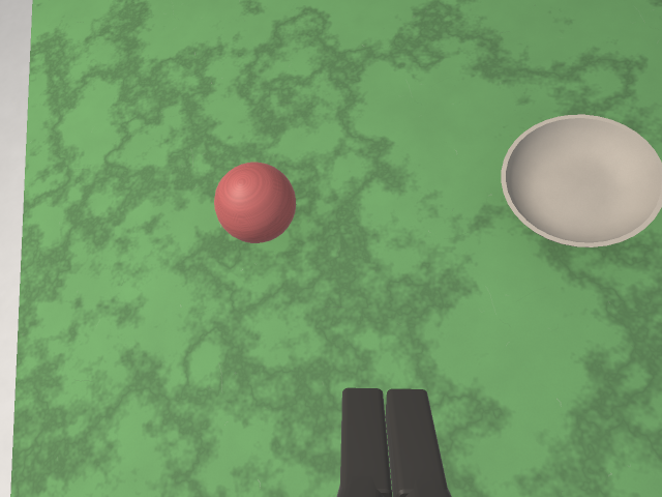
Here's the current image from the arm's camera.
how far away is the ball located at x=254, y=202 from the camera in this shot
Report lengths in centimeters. around 34.4 centimeters
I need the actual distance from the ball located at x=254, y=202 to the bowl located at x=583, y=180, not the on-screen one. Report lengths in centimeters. around 22.2 centimeters
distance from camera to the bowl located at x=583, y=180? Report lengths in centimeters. around 35.4 centimeters
